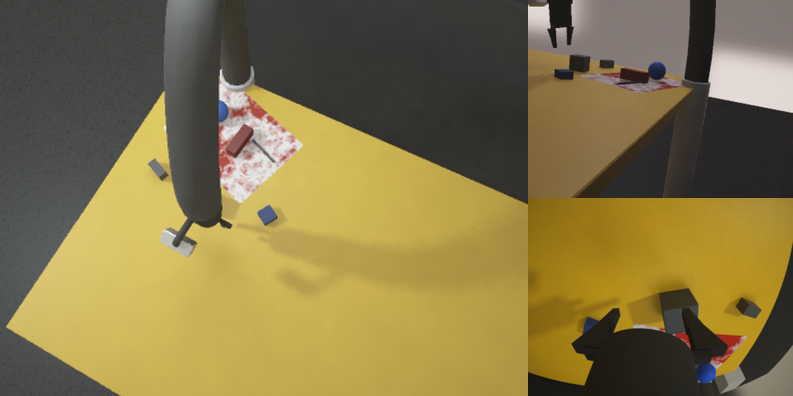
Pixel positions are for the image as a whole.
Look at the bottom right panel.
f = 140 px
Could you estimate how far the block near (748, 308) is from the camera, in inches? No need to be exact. 8 inches
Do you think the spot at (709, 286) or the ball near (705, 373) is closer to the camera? the spot at (709, 286)
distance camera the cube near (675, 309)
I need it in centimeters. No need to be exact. 16 centimeters
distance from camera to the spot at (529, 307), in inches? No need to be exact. 7 inches
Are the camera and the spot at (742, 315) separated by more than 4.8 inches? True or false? true
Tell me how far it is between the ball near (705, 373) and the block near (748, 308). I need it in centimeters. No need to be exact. 19 centimeters
